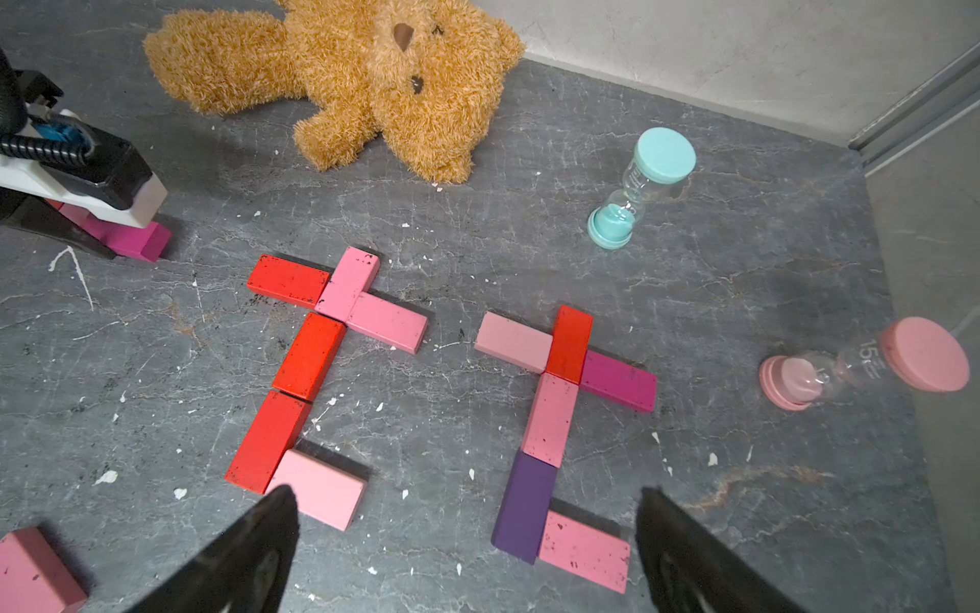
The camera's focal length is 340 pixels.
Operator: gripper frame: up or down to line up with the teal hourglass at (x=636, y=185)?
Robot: Up
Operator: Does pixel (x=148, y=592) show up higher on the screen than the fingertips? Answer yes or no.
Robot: No
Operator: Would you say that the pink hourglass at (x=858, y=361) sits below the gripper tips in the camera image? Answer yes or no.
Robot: No
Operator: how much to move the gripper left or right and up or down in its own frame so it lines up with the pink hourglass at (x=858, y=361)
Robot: Right 0.26m, then down 0.05m
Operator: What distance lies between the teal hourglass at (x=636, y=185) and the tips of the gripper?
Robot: ~0.26m
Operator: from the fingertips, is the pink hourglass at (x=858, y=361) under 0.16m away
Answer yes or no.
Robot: No
